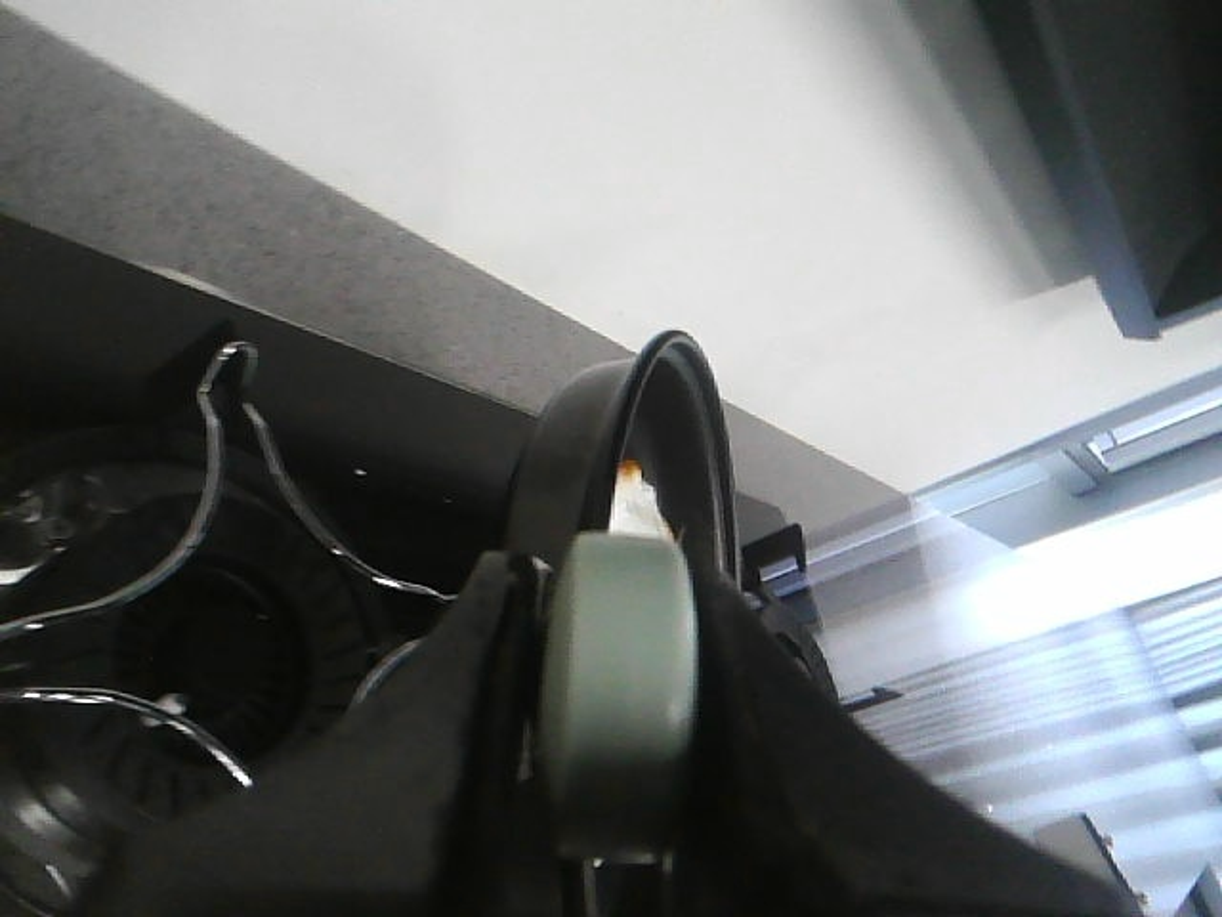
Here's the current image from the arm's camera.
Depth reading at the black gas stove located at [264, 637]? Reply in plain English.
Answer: Estimated at 32.1 cm.
